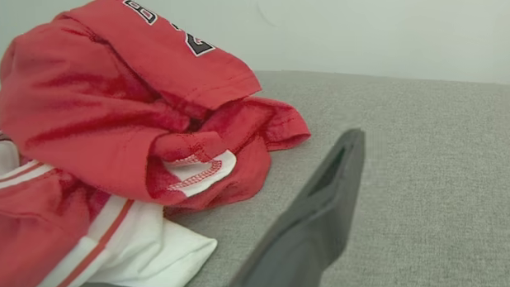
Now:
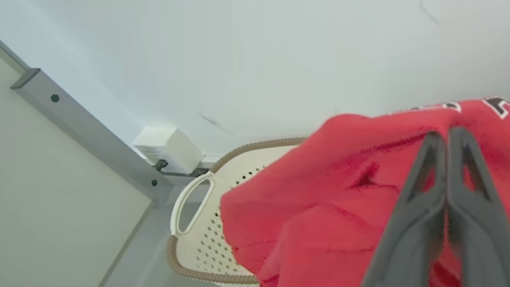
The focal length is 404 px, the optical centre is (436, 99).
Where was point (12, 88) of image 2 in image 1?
out of view
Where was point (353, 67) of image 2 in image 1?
hidden
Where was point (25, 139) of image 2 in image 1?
out of view
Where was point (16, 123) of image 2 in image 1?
out of view
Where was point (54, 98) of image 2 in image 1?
out of view
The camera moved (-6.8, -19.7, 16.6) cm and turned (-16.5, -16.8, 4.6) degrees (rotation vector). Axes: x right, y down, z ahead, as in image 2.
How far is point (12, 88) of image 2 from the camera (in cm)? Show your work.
In image 1: out of view, so can't triangulate
Depth by eye: about 53.5 cm
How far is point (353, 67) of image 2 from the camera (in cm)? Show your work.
In image 1: hidden, so can't triangulate
Depth by eye: about 48.6 cm
